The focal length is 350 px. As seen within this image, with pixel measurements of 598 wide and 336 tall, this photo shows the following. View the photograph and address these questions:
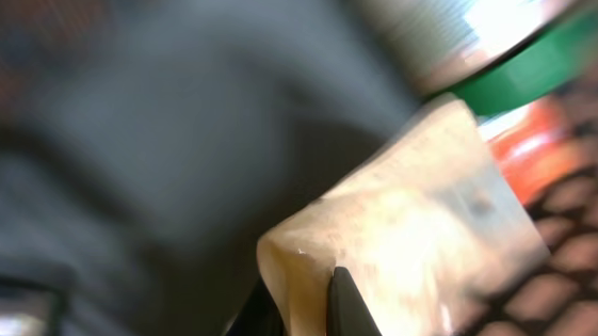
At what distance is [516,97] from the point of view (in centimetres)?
14.4

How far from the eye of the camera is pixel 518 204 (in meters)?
0.189

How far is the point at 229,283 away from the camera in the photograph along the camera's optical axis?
190 millimetres

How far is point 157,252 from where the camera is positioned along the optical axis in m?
0.176

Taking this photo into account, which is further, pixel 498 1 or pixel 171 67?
pixel 171 67

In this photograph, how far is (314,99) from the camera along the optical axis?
0.586ft

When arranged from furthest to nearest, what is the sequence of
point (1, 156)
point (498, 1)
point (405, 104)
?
point (405, 104) > point (1, 156) > point (498, 1)

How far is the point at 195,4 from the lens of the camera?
0.156 metres

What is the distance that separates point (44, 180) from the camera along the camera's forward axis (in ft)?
0.511

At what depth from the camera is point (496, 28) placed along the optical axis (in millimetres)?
131

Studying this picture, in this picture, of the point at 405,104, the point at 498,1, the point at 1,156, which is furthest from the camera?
the point at 405,104

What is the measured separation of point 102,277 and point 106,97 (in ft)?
0.293

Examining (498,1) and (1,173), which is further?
(1,173)

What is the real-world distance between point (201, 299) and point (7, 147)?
0.382ft

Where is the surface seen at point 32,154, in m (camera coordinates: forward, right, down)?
(0.152, -0.119, -0.006)

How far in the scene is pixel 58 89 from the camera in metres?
0.148

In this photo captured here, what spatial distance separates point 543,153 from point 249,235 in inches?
6.48

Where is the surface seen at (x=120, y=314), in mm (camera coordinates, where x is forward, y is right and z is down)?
(179, -93, 76)

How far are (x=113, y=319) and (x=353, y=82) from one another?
17.6cm

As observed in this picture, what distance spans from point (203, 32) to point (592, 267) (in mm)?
225

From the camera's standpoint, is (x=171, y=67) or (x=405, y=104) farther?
(x=405, y=104)

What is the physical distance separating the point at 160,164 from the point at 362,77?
0.368 feet

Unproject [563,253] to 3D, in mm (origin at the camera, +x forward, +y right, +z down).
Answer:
(188, 144, 46)
